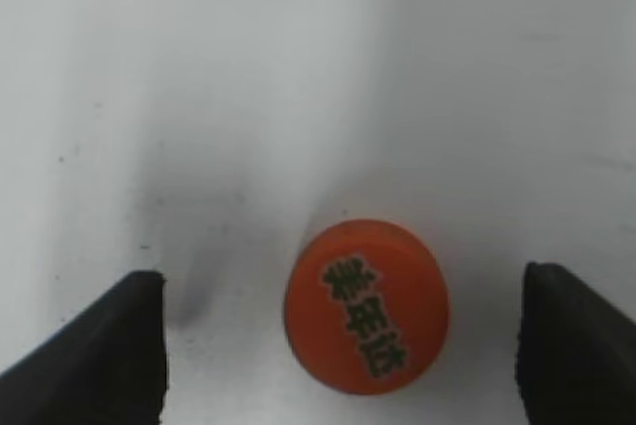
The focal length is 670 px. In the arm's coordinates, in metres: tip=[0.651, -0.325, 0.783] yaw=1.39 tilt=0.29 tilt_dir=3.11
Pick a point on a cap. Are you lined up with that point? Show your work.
Cap: pixel (369, 305)
Spot straight below the gripper: (344, 321)
Gap right in the picture ≈ 0.004 m
Gap up in the picture ≈ 0.006 m
Picture right, in the arm's axes = (cos(yaw), sin(yaw)) = (cos(1.39), sin(1.39)) = (0.180, 0.984)
Picture up, in the arm's axes = (-sin(yaw), cos(yaw)) = (-0.984, 0.180)
Move = gap right × picture right + gap up × picture up = 0.004 × (0.180, 0.984) + 0.006 × (-0.984, 0.180) = (-0.005, 0.005) m
New position = tip + move = (0.651, -0.325) + (-0.005, 0.005) = (0.646, -0.320) m
Length of the move = √((-0.005)² + 0.005²) = 0.007 m
Lined up (within 0.02 m)? 0.007 < 0.02, so yes
